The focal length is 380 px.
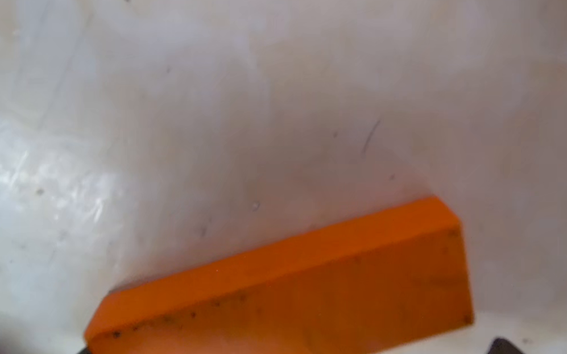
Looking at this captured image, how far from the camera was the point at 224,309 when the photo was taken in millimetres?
90

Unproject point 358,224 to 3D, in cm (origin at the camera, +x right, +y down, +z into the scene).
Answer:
(1.9, 1.1, 9.7)

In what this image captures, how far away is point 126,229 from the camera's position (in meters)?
0.096

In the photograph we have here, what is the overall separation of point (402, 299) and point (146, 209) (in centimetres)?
6.5

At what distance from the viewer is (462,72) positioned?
89 millimetres

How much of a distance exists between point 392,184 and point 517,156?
0.033 metres

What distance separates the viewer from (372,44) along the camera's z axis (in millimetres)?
85

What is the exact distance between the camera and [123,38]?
0.081m

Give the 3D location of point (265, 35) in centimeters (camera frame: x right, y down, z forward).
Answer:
(-0.4, -2.9, 8.3)

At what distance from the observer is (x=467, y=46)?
0.287 feet

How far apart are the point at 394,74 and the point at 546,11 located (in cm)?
3.7

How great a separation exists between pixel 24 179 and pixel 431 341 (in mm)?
116

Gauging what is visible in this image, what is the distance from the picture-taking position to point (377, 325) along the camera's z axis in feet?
0.309

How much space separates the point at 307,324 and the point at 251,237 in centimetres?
2.4

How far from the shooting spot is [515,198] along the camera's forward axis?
10.1 cm

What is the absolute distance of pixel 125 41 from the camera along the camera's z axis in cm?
8.1

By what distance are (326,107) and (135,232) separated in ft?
0.182

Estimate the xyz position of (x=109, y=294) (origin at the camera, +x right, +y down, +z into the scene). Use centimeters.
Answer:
(-4.5, 2.8, 10.2)
